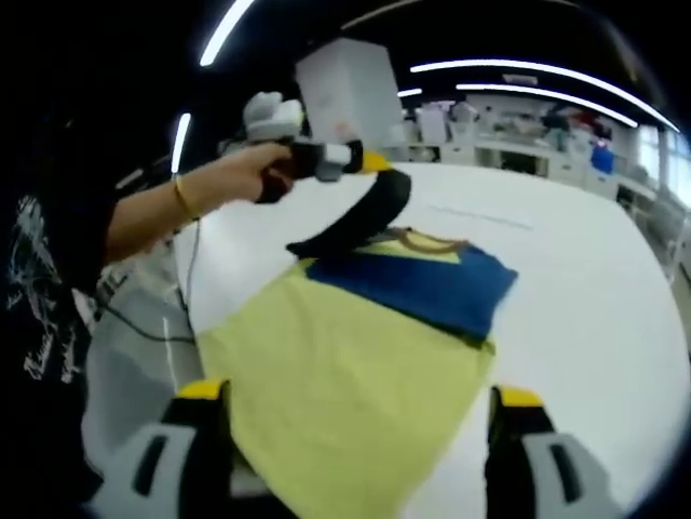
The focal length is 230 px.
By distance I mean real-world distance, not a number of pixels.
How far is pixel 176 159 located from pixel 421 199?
4.807 metres

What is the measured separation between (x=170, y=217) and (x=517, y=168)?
10.313 feet

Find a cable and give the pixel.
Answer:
[153, 337]

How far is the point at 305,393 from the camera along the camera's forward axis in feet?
0.704

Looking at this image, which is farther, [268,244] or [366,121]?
[366,121]

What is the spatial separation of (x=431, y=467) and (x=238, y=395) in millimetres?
223

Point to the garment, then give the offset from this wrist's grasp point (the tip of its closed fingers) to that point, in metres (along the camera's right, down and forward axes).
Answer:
[346,378], offset (-0.020, 0.047, 0.092)

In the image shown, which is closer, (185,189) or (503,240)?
(185,189)

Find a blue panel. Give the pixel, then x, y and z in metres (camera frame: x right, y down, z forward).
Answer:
[421, 281], at (0.094, 0.003, 0.309)

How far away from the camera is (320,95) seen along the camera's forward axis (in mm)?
2396

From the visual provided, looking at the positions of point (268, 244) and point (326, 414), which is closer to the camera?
point (326, 414)

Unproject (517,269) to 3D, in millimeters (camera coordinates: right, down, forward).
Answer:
(239, -14, 272)

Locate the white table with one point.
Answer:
(605, 303)

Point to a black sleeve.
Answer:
(362, 222)

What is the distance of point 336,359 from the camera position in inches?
9.49

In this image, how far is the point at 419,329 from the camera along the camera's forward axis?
24.5 cm

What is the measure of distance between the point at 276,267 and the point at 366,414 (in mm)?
338

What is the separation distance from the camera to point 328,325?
283 mm

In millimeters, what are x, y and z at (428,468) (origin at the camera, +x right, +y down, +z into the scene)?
(59, 152, 129)

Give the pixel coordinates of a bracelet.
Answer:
(180, 198)

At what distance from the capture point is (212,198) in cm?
19.7

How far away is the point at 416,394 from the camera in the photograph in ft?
0.615

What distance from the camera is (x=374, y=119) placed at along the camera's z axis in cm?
254.1
